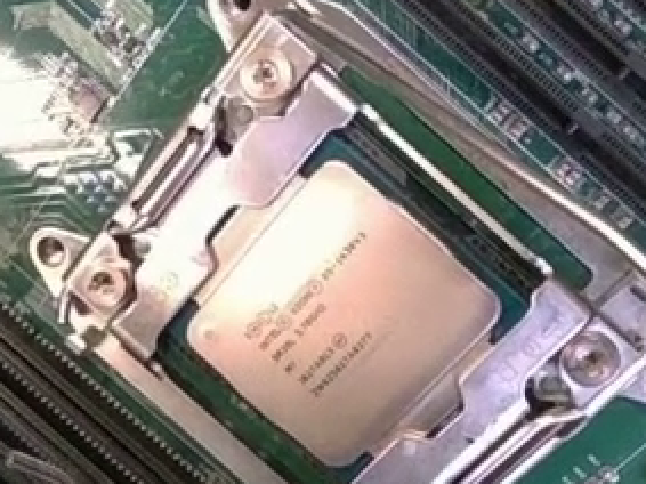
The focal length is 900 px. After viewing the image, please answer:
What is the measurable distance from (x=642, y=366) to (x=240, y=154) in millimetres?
74

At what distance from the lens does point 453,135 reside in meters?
0.15

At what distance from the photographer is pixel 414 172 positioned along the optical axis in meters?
0.15

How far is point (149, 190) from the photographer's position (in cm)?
15.7

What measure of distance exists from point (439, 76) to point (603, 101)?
0.03 m

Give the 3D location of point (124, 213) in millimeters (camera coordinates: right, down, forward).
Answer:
(-35, -5, 159)

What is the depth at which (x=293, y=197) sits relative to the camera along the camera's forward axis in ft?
0.49

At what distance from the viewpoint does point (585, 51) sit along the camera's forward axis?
14.4 centimetres

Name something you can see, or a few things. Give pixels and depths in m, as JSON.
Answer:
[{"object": "metal-framed socket", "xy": [578, 293], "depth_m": 0.151}, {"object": "cpu", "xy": [354, 300], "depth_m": 0.152}]

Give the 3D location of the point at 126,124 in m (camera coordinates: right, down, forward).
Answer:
(-0.035, -0.021, 0.160)

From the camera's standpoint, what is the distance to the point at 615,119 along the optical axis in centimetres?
14.5

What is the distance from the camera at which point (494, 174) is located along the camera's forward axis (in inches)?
5.90

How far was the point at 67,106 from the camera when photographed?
162 millimetres

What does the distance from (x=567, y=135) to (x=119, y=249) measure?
77 mm

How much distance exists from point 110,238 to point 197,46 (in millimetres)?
36
